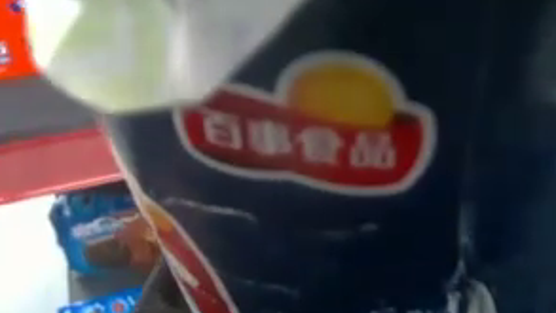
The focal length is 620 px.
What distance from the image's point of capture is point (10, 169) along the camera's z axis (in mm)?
424

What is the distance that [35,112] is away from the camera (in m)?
0.43

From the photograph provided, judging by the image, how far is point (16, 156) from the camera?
421 millimetres

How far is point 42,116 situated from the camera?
43.2 cm

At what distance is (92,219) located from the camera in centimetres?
68.4
